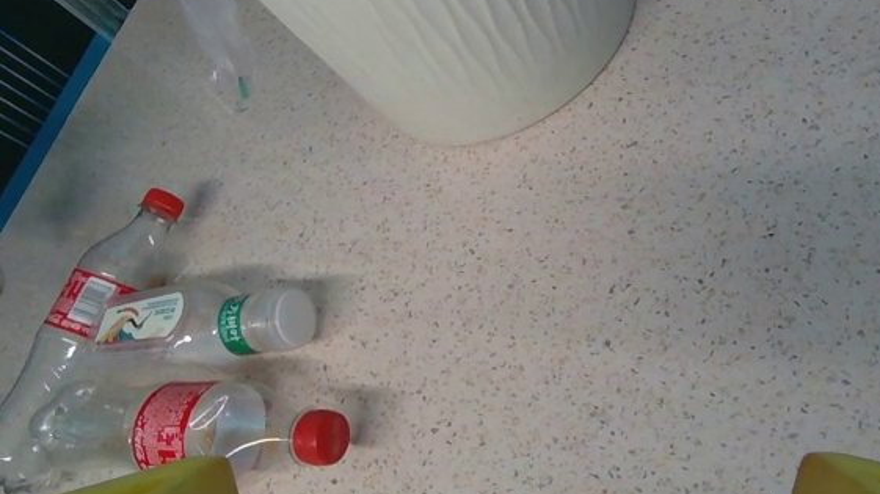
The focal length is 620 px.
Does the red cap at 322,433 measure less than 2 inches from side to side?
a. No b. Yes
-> b
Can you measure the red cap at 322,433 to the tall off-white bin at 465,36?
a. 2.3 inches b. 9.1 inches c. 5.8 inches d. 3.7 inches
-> b
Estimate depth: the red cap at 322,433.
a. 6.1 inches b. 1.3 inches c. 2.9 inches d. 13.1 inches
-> d
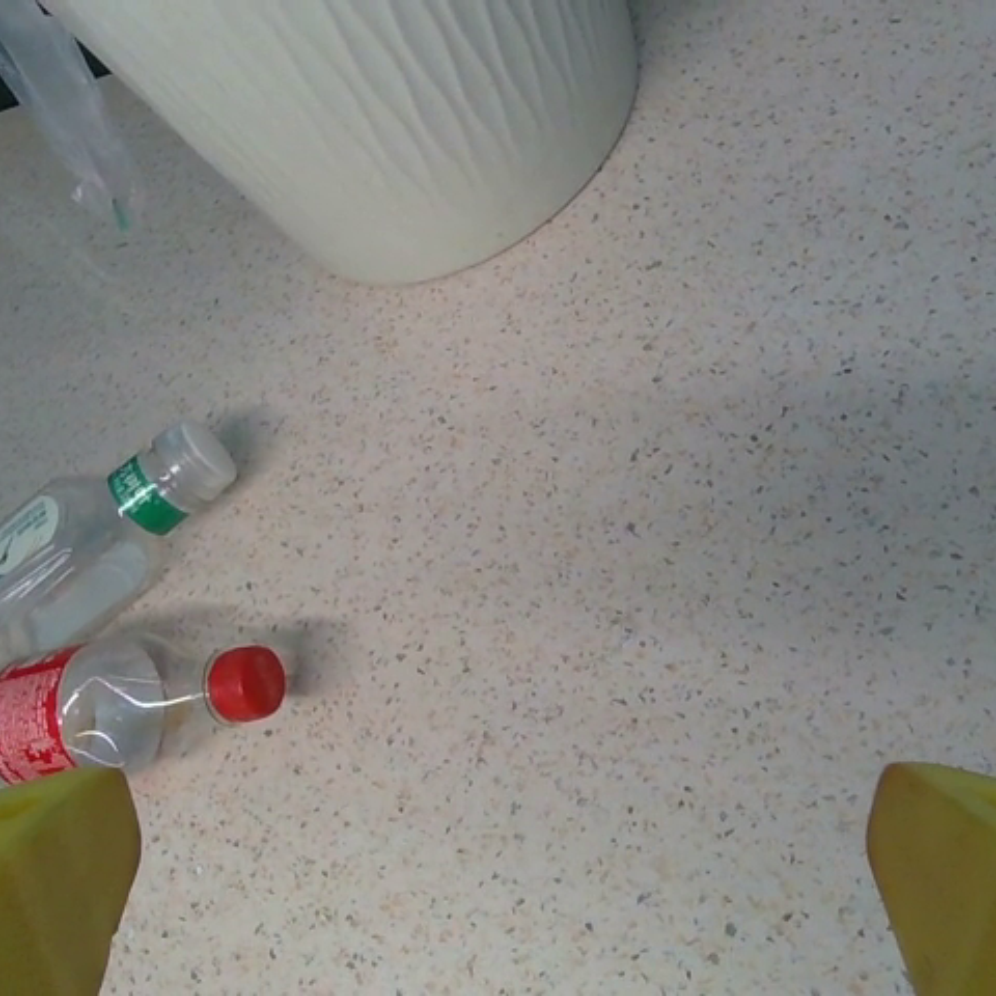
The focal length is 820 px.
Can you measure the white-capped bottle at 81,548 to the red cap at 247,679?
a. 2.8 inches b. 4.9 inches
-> b
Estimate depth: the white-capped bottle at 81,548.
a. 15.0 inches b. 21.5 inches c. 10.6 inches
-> a
